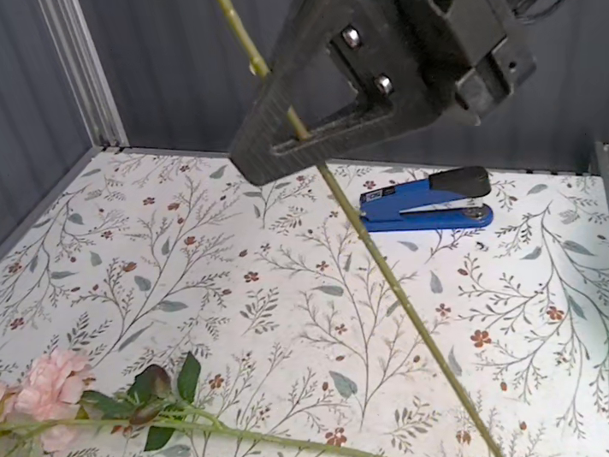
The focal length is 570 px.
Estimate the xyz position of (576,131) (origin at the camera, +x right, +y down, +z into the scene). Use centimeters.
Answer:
(35.7, -12.0, 73.8)

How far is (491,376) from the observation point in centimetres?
51.1

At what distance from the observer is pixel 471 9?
0.592 feet

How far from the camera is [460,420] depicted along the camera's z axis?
48.5 centimetres

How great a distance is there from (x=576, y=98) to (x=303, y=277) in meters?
0.408

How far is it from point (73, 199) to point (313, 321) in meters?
0.410

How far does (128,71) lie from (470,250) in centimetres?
56.3

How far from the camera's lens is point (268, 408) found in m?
0.520

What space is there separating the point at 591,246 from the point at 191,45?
0.570m

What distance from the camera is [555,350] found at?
20.53 inches

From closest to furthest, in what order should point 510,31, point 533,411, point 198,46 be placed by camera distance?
point 510,31, point 533,411, point 198,46

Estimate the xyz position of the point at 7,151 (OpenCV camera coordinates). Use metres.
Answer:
(-0.392, -0.097, 0.767)

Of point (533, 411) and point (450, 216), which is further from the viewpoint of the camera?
point (450, 216)

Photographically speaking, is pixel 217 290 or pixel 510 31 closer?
pixel 510 31

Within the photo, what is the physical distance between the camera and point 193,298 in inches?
24.76

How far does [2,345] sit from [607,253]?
25.14 inches

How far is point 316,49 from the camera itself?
19.7 cm

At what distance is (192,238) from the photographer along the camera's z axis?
2.306 ft

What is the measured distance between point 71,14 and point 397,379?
0.651m

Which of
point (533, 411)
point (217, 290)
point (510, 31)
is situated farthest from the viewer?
point (217, 290)

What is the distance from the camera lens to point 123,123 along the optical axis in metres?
0.934

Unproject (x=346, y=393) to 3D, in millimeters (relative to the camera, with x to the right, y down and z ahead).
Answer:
(39, 137, 520)

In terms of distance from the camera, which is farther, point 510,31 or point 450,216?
point 450,216
